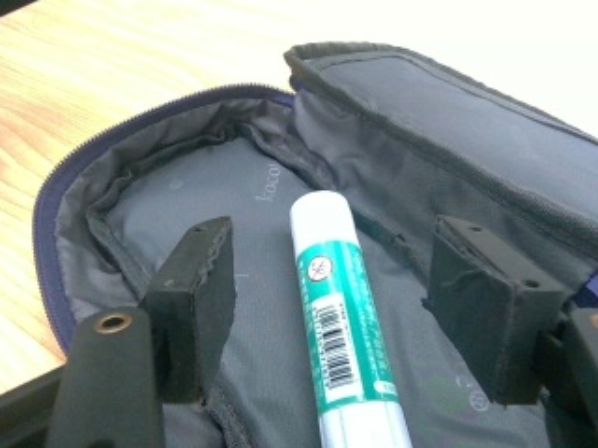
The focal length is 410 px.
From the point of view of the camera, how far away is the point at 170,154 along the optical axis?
0.213 m

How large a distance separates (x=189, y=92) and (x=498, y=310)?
9.86 inches

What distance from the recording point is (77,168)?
174 millimetres

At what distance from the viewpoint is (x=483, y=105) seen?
0.203 metres

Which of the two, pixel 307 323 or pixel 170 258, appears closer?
pixel 170 258

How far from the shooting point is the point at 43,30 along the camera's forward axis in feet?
1.154

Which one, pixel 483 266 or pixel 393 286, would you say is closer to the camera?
pixel 483 266

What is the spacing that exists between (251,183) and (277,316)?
0.072 m

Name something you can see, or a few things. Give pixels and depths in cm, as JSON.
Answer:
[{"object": "open grey zippered fabric pouch", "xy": [501, 148], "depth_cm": 16.4}, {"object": "green-and-white glue stick", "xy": [342, 316], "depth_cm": 13.0}]

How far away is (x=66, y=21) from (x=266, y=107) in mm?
267

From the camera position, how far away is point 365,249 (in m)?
0.172

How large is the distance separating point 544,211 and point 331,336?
0.081m

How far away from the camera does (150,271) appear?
17.0 cm

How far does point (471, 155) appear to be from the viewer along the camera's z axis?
15.4cm

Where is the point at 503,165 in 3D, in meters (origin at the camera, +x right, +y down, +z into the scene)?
(0.077, -0.022, 0.152)

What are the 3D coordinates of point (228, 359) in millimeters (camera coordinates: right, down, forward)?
(-25, 49, 146)

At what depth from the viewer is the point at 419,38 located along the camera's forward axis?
0.293 metres

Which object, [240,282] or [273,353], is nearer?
[273,353]
